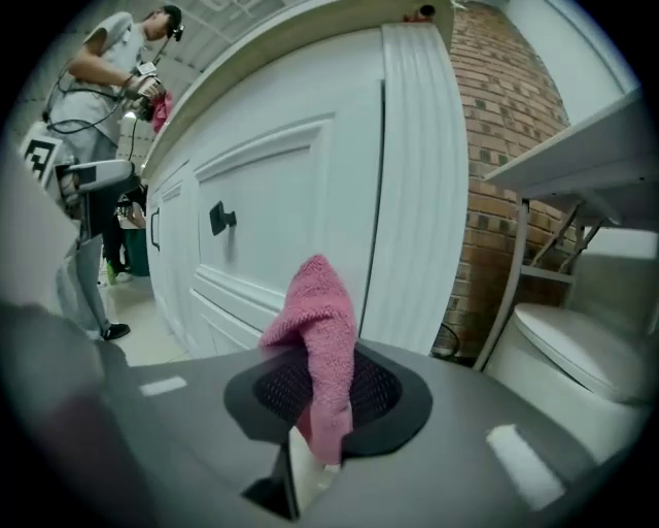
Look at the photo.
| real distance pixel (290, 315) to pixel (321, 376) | 41 millimeters. |
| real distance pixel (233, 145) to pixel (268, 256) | 128 millimeters. |
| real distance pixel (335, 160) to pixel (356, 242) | 56 millimeters. |
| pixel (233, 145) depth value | 126 millimeters. |
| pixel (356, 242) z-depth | 95 millimeters. |
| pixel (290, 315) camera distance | 85 millimeters. |
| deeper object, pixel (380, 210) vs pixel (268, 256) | Pixel (268, 256). |
